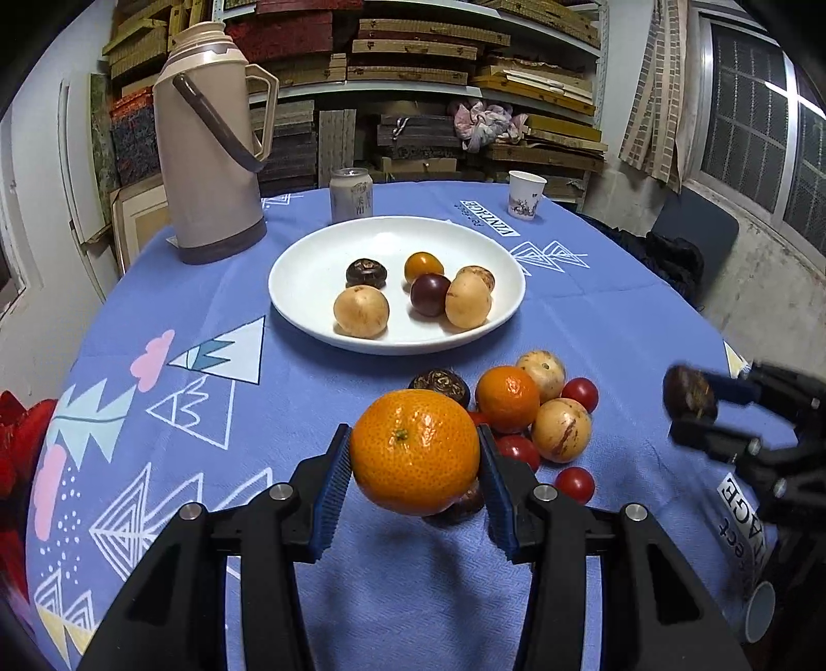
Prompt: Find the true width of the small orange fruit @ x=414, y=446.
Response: 43 mm

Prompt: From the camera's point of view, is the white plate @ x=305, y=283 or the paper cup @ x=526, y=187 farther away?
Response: the paper cup

